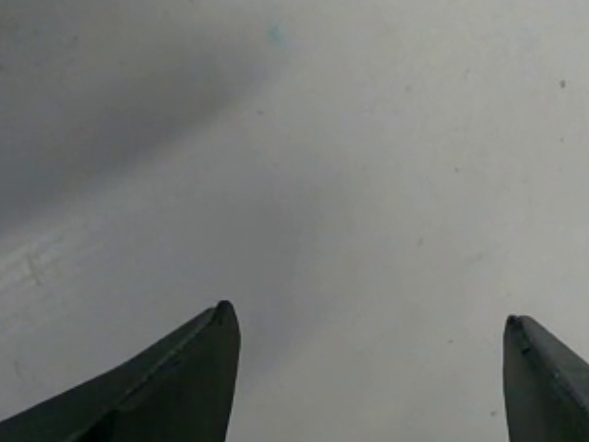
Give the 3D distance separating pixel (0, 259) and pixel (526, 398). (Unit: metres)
0.136 m
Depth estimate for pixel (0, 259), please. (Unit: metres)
0.197 m
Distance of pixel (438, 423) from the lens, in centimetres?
30.0 cm
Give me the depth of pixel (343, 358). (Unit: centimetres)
26.5 cm
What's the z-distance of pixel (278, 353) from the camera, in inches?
9.8 in
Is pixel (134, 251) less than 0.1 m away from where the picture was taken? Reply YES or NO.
NO
